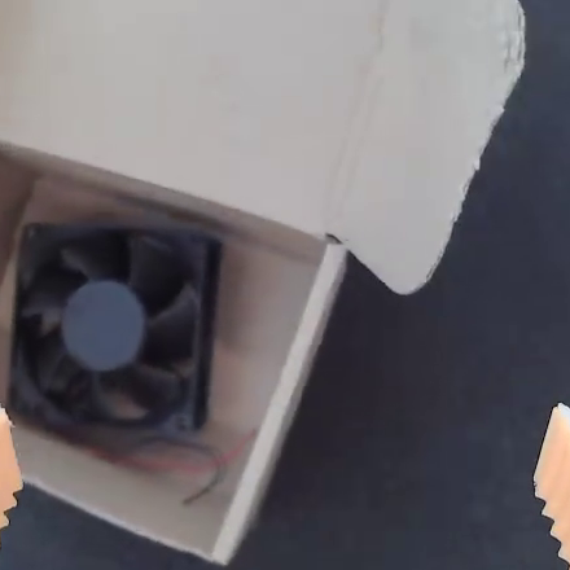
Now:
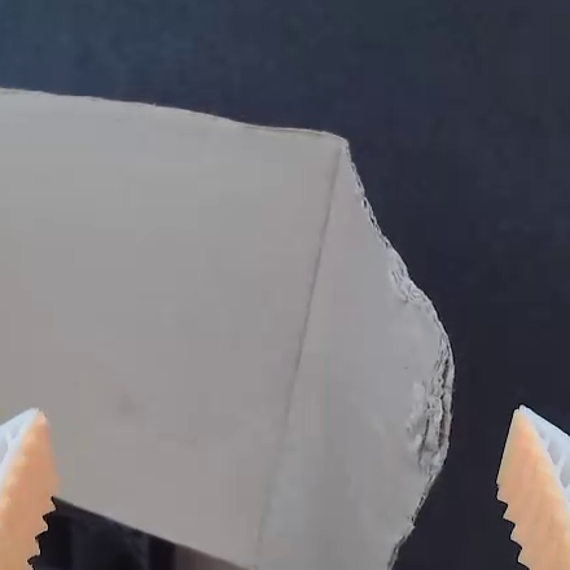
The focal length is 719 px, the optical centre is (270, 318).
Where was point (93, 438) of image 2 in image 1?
[189, 121]
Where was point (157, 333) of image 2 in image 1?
[255, 33]
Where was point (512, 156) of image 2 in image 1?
out of view
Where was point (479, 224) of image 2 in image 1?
hidden
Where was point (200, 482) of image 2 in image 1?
[281, 154]
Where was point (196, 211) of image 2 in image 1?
out of view
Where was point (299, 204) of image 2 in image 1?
out of view
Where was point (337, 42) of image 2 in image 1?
out of view
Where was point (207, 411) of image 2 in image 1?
[293, 94]
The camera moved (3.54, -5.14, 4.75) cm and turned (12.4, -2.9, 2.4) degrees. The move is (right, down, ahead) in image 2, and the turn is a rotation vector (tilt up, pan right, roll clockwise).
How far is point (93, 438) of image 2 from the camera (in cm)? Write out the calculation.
Same point in image 1: (189, 121)
Lens distortion: too large to triangulate
Depth by eye ≈ 20.9 cm
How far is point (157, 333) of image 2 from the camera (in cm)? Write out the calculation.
Same point in image 1: (255, 33)
Lens distortion: too large to triangulate
Depth by eye ≈ 19.9 cm
